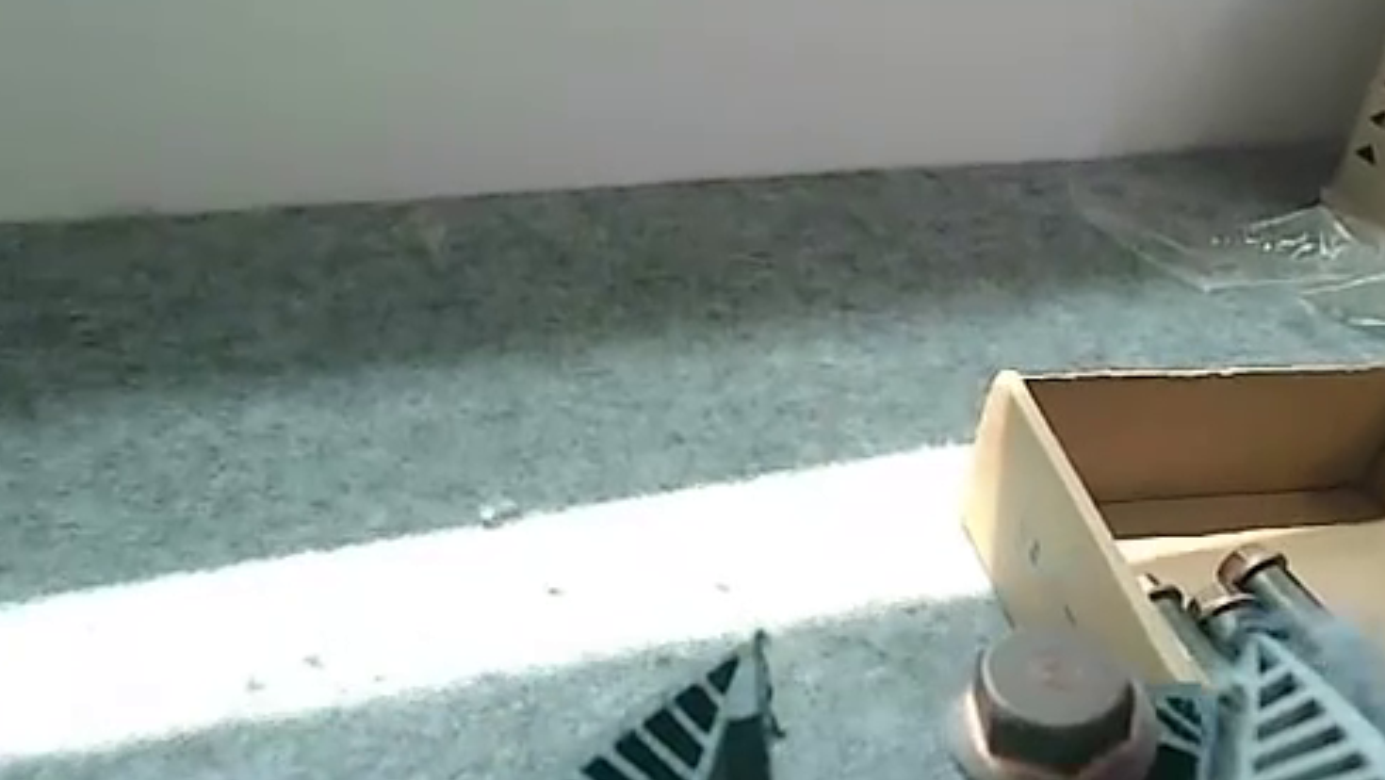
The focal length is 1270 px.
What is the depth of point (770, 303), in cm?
44.9
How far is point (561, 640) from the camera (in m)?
0.313
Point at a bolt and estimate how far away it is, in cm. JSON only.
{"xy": [1050, 699], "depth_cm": 12.4}
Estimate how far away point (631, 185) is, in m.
0.499
